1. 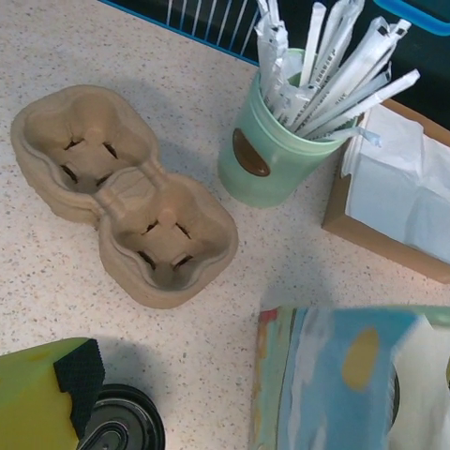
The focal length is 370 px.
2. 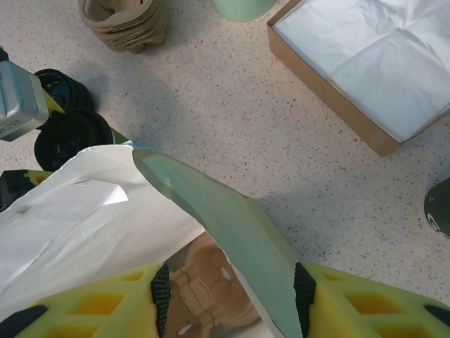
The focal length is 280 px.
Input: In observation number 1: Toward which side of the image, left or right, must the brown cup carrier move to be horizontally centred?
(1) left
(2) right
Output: (2)
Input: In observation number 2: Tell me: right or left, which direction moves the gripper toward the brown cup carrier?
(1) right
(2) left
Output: (2)
